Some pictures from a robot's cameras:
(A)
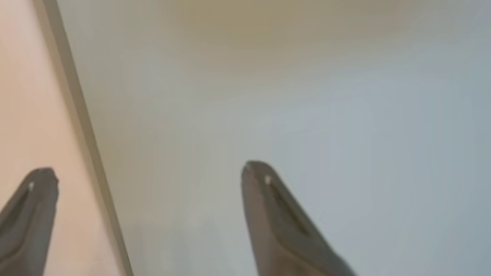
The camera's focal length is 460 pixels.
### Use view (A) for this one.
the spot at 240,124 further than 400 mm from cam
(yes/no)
No.

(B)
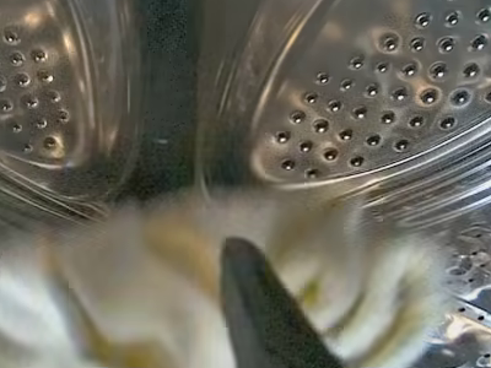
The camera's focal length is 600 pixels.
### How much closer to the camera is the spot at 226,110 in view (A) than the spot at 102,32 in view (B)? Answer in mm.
74

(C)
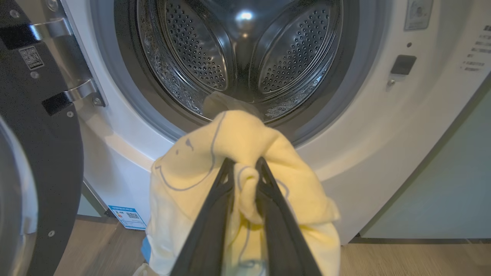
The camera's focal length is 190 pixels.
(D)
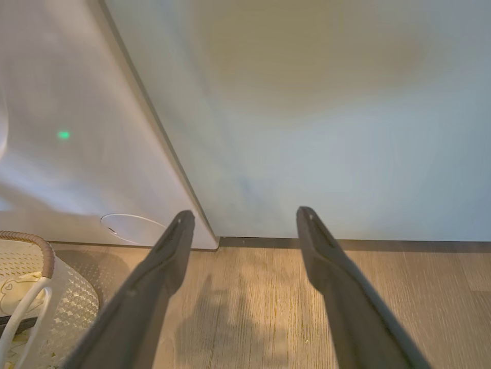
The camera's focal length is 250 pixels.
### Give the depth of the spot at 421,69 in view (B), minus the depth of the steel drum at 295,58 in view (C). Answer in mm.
-213

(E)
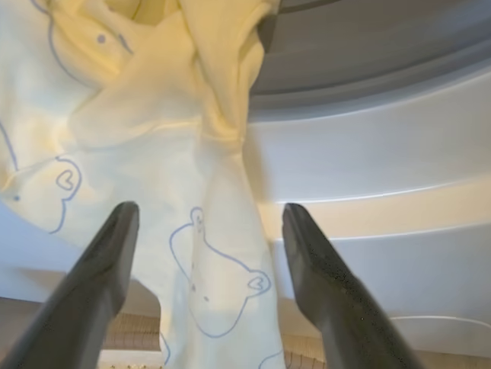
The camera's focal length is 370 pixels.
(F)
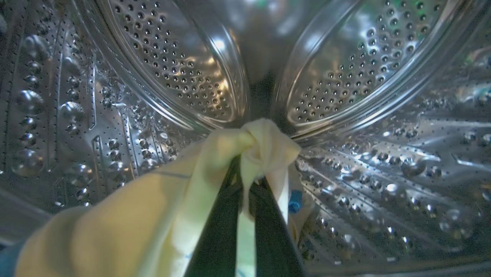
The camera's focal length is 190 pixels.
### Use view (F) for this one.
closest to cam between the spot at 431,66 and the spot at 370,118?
spot at 431,66

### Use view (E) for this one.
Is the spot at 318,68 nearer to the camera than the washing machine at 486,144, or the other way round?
spot at 318,68

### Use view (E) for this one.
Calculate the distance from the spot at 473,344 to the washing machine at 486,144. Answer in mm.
299

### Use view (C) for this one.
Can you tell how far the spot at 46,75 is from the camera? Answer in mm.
198

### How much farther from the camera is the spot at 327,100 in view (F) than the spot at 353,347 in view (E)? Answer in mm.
263

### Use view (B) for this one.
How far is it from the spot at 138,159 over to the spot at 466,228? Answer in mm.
186

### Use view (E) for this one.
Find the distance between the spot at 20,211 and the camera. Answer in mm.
182

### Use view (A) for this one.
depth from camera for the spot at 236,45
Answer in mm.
223

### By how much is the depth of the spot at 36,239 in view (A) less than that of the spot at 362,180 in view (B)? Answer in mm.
312

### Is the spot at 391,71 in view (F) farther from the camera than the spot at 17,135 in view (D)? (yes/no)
Yes.

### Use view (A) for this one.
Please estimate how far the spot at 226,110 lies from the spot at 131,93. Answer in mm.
53

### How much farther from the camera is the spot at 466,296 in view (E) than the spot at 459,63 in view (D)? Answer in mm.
137

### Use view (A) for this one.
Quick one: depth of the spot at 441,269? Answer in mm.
348

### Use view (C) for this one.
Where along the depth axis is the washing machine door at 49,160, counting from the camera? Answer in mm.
211

